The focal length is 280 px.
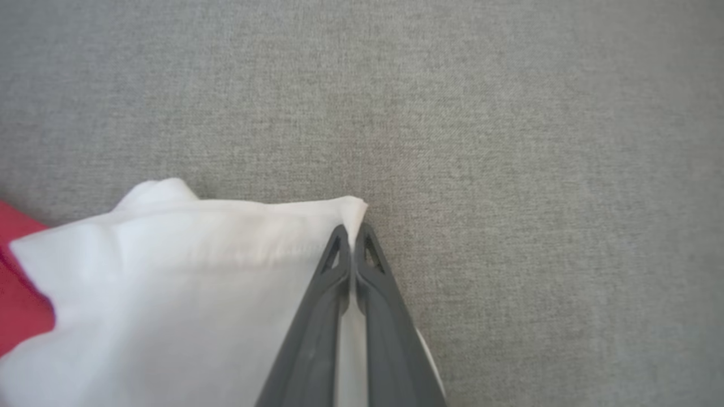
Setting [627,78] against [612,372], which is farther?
[627,78]

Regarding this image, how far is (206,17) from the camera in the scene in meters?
0.123

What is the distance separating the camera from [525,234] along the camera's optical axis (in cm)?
10.7

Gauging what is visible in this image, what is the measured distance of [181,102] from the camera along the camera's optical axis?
0.368 feet

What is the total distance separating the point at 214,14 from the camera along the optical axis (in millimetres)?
123

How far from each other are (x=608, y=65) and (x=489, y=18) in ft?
0.200

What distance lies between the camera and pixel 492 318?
0.101 meters

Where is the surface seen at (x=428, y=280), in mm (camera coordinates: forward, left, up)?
(102, -24, -20)

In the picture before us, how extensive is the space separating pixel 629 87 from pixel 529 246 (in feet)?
0.319

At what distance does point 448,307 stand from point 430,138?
66 mm

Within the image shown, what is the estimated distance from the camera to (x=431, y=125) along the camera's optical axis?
0.114m

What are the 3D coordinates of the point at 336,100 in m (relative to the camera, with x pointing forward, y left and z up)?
(0.115, 0.011, 0.052)

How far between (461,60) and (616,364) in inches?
5.45

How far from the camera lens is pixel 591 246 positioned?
10.8 cm

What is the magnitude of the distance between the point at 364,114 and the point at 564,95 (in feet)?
0.296

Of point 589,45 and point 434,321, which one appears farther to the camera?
point 589,45

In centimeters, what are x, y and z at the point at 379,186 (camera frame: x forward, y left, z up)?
(10.8, -0.7, 1.5)

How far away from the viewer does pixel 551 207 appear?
109 mm

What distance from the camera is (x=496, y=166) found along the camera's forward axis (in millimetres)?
112

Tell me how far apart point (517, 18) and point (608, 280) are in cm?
12.5

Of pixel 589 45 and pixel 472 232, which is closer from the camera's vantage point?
pixel 472 232
